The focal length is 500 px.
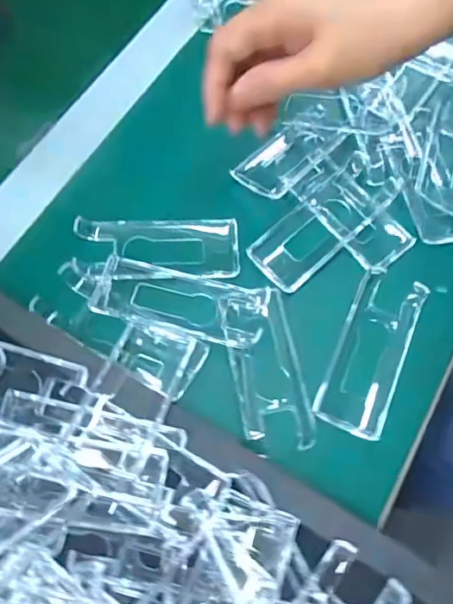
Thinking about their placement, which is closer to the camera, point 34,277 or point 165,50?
point 34,277

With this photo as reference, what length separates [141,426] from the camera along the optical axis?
28.0 centimetres

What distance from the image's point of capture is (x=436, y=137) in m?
0.40

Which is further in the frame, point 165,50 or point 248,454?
point 165,50

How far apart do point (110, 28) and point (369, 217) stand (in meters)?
1.16

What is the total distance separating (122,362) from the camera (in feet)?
1.04

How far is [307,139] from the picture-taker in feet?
1.27

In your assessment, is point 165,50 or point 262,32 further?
point 165,50

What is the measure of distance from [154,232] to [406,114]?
8.59 inches

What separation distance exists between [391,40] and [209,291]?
0.573ft

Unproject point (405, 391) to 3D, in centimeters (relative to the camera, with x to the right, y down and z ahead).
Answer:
(15.1, 7.6, 42.1)

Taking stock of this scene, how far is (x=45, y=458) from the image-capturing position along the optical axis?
0.27 m

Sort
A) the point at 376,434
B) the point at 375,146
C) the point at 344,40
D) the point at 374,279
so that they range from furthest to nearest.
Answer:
the point at 375,146, the point at 374,279, the point at 376,434, the point at 344,40

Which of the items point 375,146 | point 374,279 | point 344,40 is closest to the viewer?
point 344,40

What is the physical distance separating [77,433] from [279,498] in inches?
4.65

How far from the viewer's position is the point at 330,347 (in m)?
0.39

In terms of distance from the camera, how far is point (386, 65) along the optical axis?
0.27 meters

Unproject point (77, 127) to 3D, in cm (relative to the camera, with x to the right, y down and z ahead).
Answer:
(-12.0, -14.0, 40.8)

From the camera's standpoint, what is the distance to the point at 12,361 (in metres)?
0.29

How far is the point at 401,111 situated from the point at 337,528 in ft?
1.02

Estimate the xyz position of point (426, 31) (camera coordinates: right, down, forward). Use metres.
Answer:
(0.101, -0.137, 0.259)

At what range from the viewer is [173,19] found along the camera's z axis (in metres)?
0.42
